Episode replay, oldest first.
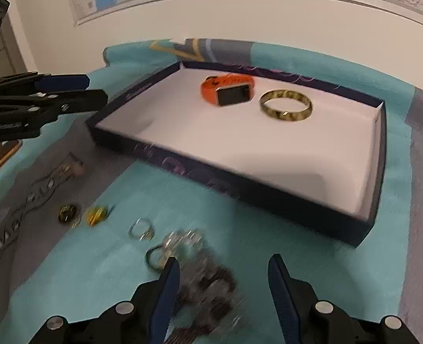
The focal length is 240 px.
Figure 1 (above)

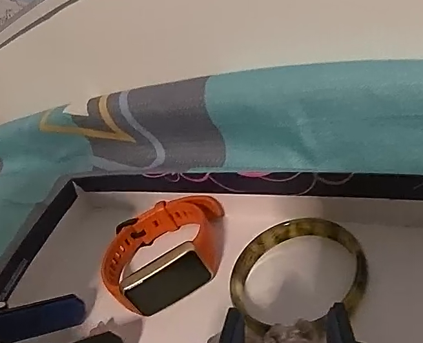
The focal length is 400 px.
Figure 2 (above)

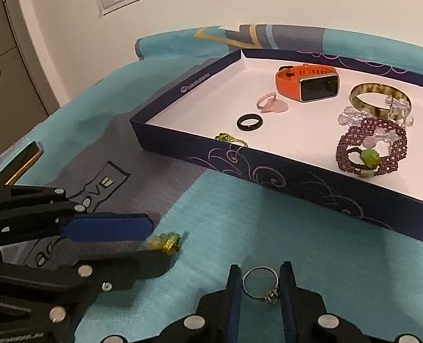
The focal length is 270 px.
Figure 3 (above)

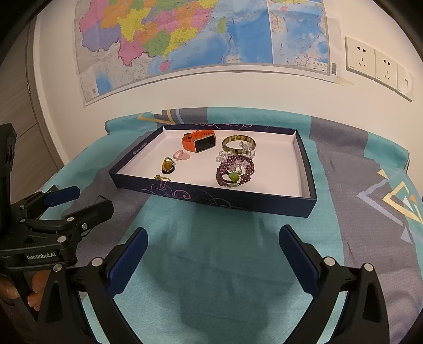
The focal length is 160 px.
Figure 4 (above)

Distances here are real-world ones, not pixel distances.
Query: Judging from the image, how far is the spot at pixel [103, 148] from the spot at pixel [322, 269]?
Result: 20.6 inches
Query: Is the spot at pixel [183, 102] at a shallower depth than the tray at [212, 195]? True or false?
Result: False
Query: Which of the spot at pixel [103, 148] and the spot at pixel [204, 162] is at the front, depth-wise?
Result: The spot at pixel [204, 162]
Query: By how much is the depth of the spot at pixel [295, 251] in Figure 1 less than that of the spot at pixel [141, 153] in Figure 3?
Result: 3.9 inches
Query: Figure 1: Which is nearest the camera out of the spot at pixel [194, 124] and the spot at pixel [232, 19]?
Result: The spot at pixel [194, 124]
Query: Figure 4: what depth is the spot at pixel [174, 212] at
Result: 7.7 inches
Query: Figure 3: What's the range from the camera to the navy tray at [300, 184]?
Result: 5.8 inches
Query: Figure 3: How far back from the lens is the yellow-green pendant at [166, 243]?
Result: 5.7 inches
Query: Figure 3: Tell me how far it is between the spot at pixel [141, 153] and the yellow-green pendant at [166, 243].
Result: 4.8 inches
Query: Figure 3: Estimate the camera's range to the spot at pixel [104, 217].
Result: 5.9 inches
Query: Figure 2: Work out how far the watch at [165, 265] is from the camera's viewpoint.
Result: 7.0 inches
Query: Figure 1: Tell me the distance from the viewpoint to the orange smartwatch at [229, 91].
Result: 10.6 inches
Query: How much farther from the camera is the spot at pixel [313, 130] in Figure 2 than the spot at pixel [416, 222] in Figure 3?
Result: 5.2 inches
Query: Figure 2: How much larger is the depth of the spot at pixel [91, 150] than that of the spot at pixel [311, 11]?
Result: 7.3 inches
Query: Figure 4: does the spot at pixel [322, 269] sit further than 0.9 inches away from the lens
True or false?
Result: True
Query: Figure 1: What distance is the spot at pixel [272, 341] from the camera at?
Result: 4.2 inches
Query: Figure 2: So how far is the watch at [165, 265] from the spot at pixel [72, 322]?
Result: 2.8 inches
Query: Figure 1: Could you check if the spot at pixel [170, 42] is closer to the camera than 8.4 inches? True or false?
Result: False
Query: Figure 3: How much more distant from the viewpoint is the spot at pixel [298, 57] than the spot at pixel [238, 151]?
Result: 4.6 inches
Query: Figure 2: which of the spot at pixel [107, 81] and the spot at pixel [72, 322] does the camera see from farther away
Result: The spot at pixel [107, 81]
